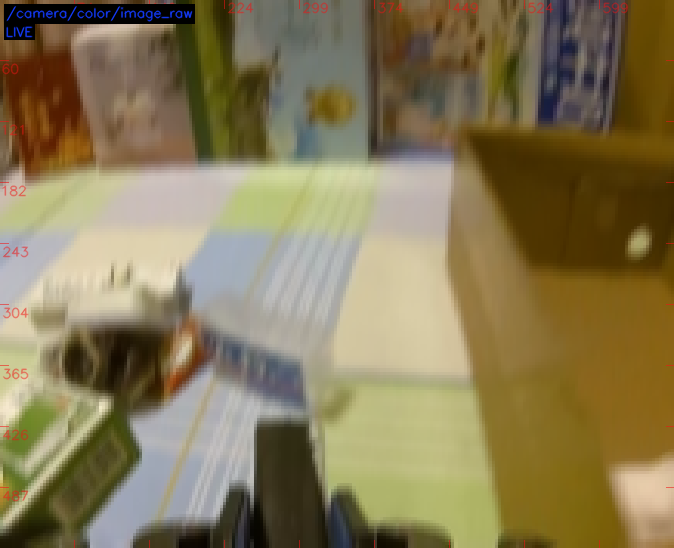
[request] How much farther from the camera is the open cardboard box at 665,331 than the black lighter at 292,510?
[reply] 26.3 cm, approximately.
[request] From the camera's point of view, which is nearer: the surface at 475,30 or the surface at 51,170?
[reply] Looks like the surface at 475,30.
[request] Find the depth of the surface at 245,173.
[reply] Around 63.0 cm.
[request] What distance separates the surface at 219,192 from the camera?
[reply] I'd estimate 59.3 cm.
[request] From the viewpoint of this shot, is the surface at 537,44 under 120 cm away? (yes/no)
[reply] Yes.
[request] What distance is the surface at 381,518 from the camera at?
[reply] It's 27.9 cm away.
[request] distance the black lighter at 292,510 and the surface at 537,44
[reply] The distance is about 57.5 cm.
